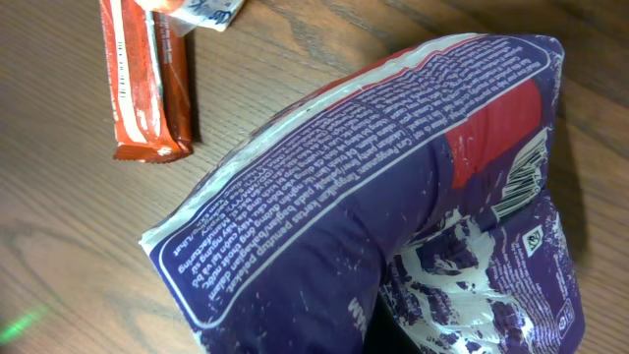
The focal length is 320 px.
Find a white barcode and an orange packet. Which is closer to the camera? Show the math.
White barcode: at (523, 187), depth: about 8.8 cm
Orange packet: at (144, 49), depth: about 15.3 cm
Depths: 8.8 < 15.3
Answer: white barcode
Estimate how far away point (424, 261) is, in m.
0.09
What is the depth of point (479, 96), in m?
0.07
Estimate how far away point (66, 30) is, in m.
0.18
